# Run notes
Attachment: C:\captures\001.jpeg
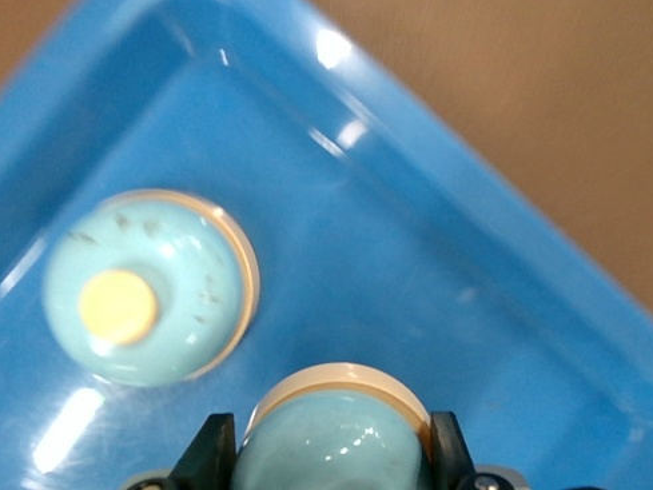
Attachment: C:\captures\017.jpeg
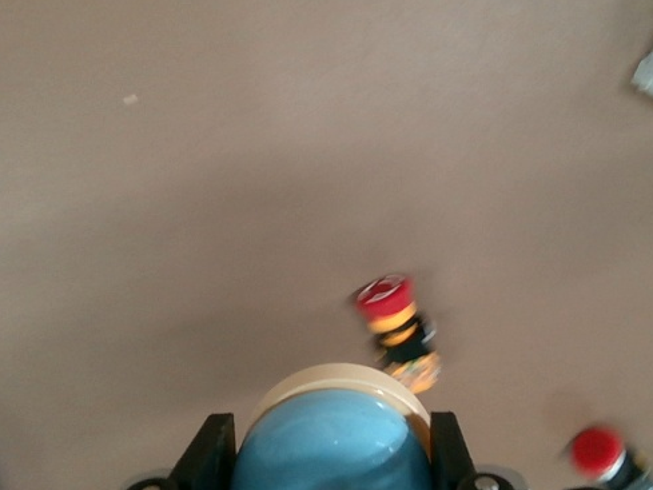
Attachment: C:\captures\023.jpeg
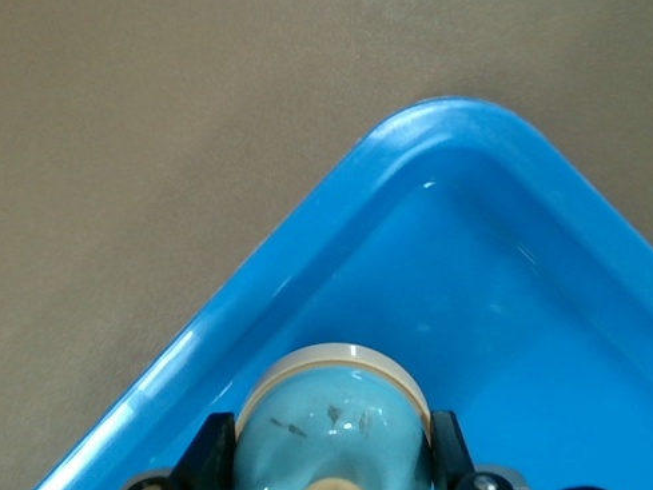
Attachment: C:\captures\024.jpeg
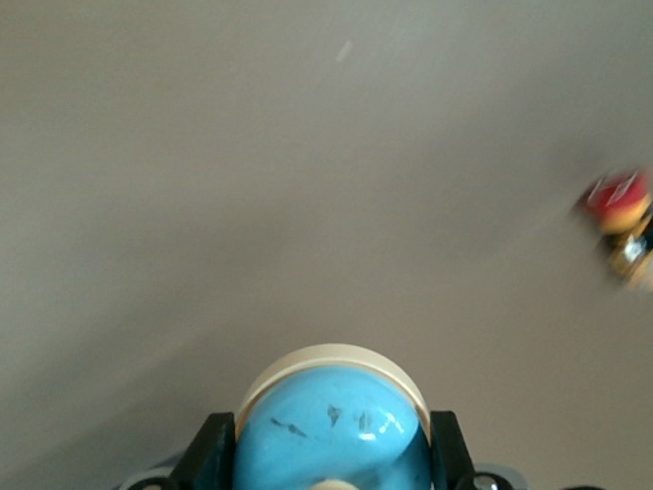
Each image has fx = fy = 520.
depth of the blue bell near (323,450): 0.132 metres
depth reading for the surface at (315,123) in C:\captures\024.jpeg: 0.328 metres
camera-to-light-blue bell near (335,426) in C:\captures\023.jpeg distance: 0.134 metres
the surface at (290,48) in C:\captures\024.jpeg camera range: 0.319 metres
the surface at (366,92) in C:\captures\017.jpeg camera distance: 0.333 metres
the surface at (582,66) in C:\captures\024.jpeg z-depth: 0.341 metres
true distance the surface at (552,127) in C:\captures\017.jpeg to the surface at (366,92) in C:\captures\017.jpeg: 0.127 metres
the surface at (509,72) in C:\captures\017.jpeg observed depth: 0.328 metres
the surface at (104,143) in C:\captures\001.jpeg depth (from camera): 0.178 metres
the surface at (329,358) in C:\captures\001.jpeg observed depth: 0.189 metres
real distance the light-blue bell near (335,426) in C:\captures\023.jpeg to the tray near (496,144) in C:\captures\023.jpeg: 0.091 metres
